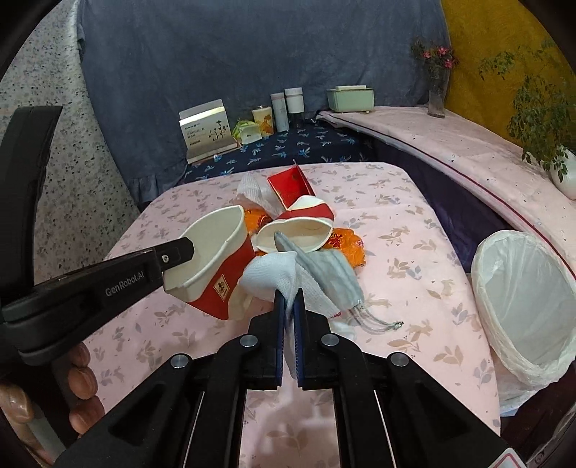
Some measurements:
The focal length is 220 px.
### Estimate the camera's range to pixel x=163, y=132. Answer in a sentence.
The camera is separated from pixel x=163, y=132 by 77.6 cm.

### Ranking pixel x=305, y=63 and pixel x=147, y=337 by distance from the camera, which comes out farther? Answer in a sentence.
Between pixel x=147, y=337 and pixel x=305, y=63, the one that lies farther from the camera is pixel x=305, y=63.

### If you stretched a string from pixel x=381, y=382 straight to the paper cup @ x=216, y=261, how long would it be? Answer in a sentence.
The actual distance between pixel x=381, y=382 and the paper cup @ x=216, y=261 is close to 12.3 cm.

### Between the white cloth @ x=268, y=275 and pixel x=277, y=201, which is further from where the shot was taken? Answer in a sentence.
Of pixel x=277, y=201 and the white cloth @ x=268, y=275, the one farther from the camera is pixel x=277, y=201.

